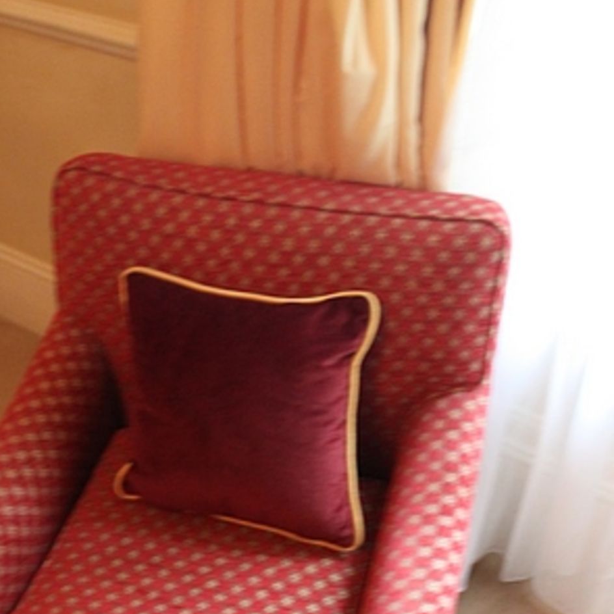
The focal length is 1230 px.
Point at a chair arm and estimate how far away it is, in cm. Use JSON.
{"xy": [413, 587], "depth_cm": 163.6}
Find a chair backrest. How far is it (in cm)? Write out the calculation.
Position in the image: (297, 260)
Edges: (54, 203), (495, 312)
Size in the image = sqrt((495 - 54)**2 + (312 - 203)**2) = 454 px
Physical size ~ 67.6 cm
Depth = focal length * physical size / size in the image = 1230 * 67.6 / 454 = 183.1 cm
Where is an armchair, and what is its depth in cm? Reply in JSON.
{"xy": [195, 598], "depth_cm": 178.1}
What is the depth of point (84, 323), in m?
2.004
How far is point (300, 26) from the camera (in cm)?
184.2
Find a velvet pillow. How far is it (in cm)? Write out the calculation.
Position in the image: (247, 404)
Edges: (135, 267), (357, 545)
Size in the image = sqrt((357 - 135)**2 + (545 - 267)**2) = 356 px
Physical size ~ 51.5 cm
Depth = focal length * physical size / size in the image = 1230 * 51.5 / 356 = 177.9 cm
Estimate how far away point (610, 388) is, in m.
1.974
